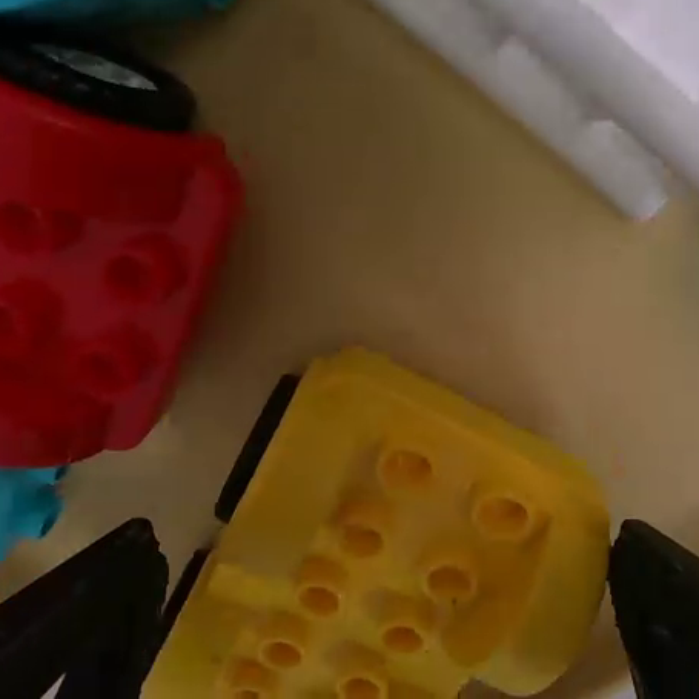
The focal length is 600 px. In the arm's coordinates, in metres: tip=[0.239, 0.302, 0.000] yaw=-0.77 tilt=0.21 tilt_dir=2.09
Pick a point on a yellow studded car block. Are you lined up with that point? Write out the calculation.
Yellow studded car block: pixel (383, 552)
Spot straight below the gripper: (381, 553)
Error right in the image ≈ 0.001 m
Error up in the image ≈ 0.002 m
Image right, in the arm's axes = (cos(yaw), sin(yaw)) = (cos(-0.77), sin(-0.77)) = (0.718, -0.696)
Image up, in the arm's axes = (-sin(yaw), cos(yaw)) = (0.696, 0.718)
Move = error right · image right + error up · image up = 0.001 · (0.718, -0.696) + 0.002 · (0.696, 0.718) = (0.002, 0.001) m
Target = tip + move = (0.239, 0.302) + (0.002, 0.001) = (0.241, 0.303) m
Length of the move = √(0.002² + 0.001²) = 0.002 m
Lined up (within 0.02 m)? 0.002 < 0.02, so yes
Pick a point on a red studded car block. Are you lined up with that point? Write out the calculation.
Red studded car block: pixel (36, 252)
Spot straight below the gripper: (381, 553)
Error right in the image ≈ -0.051 m
Error up in the image ≈ 0.047 m
Image right, in the arm's axes = (cos(yaw), sin(yaw)) = (cos(-0.77), sin(-0.77)) = (0.718, -0.696)
Image up, in the arm's axes = (-sin(yaw), cos(yaw)) = (0.696, 0.718)
Move = error right · image right + error up · image up = -0.051 · (0.718, -0.696) + 0.047 · (0.696, 0.718) = (-0.004, 0.069) m
Target = tip + move = (0.239, 0.302) + (-0.004, 0.069) = (0.235, 0.371) m
Length of the move = √((-0.004)² + 0.069²) = 0.069 m
Lined up (within 0.02 m)? 0.069 ≥ 0.02, so no
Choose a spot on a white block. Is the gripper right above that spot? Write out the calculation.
White block: pixel (641, 86)
Spot straight below the gripper: (381, 553)
Error right in the image ≈ 0.026 m
Error up in the image ≈ 0.068 m
Image right, in the arm's axes = (cos(yaw), sin(yaw)) = (cos(-0.77), sin(-0.77)) = (0.718, -0.696)
Image up, in the arm's axes = (-sin(yaw), cos(yaw)) = (0.696, 0.718)
Move = error right · image right + error up · image up = 0.026 · (0.718, -0.696) + 0.068 · (0.696, 0.718) = (0.066, 0.031) m
Target = tip + move = (0.239, 0.302) + (0.066, 0.031) = (0.305, 0.333) m
Length of the move = √(0.066² + 0.031²) = 0.073 m
Lined up (within 0.02 m)? 0.073 ≥ 0.02, so no
